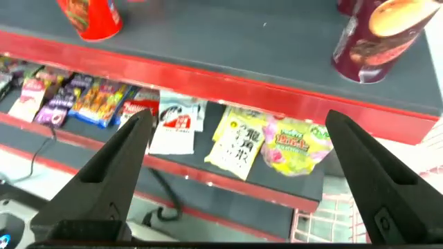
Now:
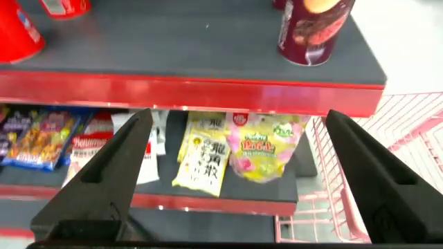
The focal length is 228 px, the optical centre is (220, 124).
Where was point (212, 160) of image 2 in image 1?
[245, 145]
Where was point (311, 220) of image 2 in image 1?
[331, 219]
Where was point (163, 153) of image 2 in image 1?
[201, 130]
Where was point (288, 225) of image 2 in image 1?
[307, 219]
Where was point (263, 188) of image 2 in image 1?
[289, 181]
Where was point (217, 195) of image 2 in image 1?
[244, 178]
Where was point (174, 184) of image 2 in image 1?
[205, 160]
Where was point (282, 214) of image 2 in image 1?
[302, 209]
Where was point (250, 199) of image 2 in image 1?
[275, 189]
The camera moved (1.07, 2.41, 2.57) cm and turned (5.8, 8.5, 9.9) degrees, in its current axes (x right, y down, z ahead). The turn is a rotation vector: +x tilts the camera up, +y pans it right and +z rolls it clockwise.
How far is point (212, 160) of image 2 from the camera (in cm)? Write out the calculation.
Same point in image 1: (245, 145)
Lens distortion: small
Corrected for the turn = (245, 145) rotated by (-5.8, -8.5, -9.9) degrees = (217, 167)
Disparity in y = 167 - 160 = 7 px, too small to triangulate
Depth ≈ 63.5 cm
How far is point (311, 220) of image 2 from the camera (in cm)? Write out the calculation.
Same point in image 1: (331, 219)
Lens distortion: small
Corrected for the turn = (331, 219) rotated by (-5.8, -8.5, -9.9) degrees = (311, 222)
Disparity in y = 222 - 220 = 2 px, too small to triangulate
Depth ≈ 99.3 cm
